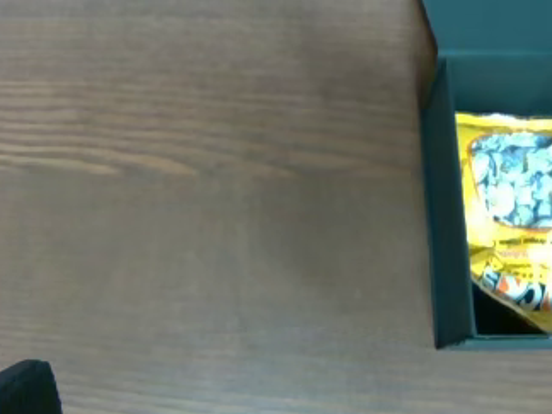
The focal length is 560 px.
With the gripper at the image centre, which of its sides is more likely to bump the yellow candy bag at x=523, y=154, right or left? right
Suppose another picture is butted against this photo's right edge. Is the yellow candy bag at x=523, y=154 nearer that shared border than the opposite edge? yes
